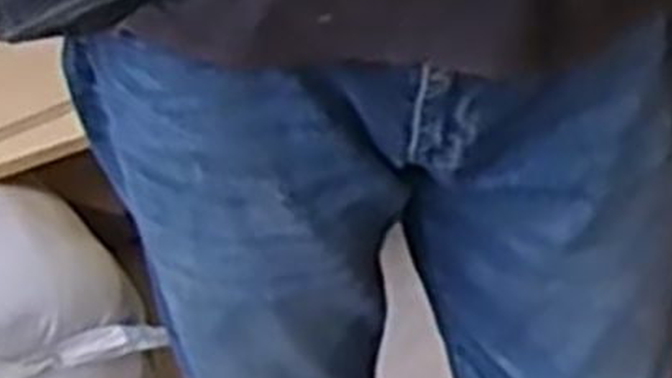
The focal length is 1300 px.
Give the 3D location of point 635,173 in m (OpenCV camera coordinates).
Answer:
(0.167, -0.008, 0.745)

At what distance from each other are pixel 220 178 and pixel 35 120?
868 mm

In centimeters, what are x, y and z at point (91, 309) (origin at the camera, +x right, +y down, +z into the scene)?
(-26.8, 13.2, 139.9)

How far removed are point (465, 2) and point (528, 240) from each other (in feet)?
0.69

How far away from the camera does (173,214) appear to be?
29.23 inches

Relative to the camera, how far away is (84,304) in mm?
1397

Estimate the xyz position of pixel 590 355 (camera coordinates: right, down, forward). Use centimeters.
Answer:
(15.5, 10.3, 80.8)

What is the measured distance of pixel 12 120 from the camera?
5.027ft

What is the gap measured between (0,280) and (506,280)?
2.450ft

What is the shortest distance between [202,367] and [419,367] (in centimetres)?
87.5

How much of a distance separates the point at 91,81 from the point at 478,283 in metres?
0.27

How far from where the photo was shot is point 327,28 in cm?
63.2

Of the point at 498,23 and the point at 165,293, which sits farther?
the point at 165,293

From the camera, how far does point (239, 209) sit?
730 mm

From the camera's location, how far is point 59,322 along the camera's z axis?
1.38 m

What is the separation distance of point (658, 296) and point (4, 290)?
0.80 m

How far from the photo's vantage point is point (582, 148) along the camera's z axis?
28.87 inches

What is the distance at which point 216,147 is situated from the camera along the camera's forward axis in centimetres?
70.4

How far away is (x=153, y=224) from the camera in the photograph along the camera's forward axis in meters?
0.75

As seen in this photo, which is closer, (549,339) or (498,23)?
(498,23)
